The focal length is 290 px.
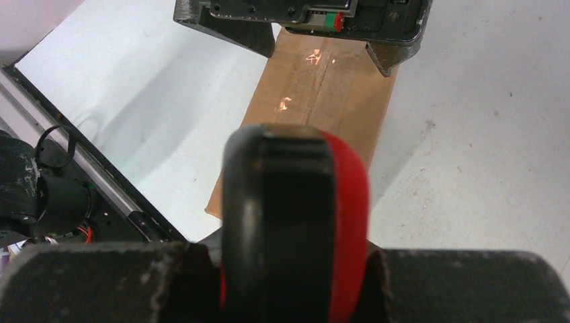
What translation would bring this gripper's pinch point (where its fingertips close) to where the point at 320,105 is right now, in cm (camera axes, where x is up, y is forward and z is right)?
(5.7, 5.5, 2.4)

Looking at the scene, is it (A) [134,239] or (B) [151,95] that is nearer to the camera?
(A) [134,239]

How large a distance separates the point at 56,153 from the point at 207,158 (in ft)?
0.649

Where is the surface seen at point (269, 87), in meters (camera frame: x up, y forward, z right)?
(0.056, 0.218, -0.013)

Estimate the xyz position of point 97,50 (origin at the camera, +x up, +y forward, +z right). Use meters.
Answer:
(0.157, 0.402, -0.268)

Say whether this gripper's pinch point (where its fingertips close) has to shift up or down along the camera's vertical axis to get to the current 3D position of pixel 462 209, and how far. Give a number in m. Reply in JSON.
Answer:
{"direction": "down", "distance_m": 0.030}

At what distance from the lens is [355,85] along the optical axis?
205 millimetres

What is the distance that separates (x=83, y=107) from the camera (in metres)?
0.380

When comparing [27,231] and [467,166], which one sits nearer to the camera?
[27,231]

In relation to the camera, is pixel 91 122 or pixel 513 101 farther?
pixel 91 122

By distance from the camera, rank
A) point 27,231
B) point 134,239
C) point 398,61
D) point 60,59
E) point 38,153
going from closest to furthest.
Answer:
point 398,61
point 27,231
point 134,239
point 38,153
point 60,59

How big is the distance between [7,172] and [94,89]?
19.2 cm

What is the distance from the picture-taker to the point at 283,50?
22.4 cm

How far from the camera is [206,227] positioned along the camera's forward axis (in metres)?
0.318

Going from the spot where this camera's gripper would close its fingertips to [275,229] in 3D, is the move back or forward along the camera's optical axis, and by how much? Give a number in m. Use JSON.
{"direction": "back", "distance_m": 0.102}

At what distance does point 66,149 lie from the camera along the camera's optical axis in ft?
1.185

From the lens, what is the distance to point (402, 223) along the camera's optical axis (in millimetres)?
294

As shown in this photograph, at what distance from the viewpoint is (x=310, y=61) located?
0.215 m

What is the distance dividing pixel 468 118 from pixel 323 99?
205mm

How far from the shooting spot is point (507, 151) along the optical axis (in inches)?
11.82

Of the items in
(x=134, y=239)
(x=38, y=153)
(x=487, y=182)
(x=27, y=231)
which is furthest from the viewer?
(x=38, y=153)

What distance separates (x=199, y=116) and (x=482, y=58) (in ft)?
1.117

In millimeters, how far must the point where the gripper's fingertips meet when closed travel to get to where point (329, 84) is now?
98

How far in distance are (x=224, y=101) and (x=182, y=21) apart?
18.7 cm

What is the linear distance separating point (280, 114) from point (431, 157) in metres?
0.190

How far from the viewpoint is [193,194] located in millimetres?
330

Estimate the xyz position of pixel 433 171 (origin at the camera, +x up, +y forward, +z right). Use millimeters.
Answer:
(-10, 304, 154)
